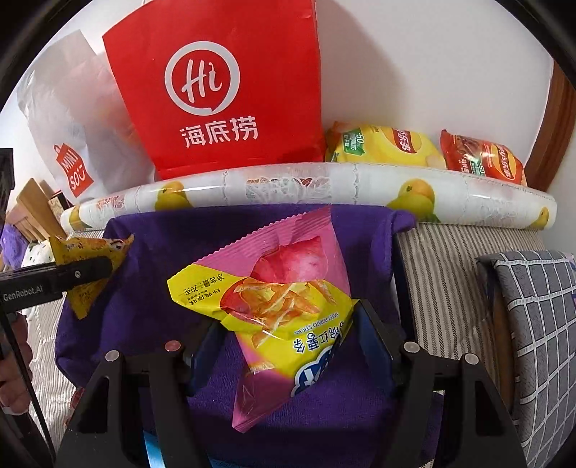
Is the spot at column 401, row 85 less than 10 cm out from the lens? no
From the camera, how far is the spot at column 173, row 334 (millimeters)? approximately 161 mm
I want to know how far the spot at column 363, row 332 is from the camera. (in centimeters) approximately 9.3 cm
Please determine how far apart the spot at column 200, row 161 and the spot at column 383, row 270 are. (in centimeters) approximately 23.4 cm
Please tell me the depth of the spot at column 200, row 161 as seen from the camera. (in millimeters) approximately 240 mm
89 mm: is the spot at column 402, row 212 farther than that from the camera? yes
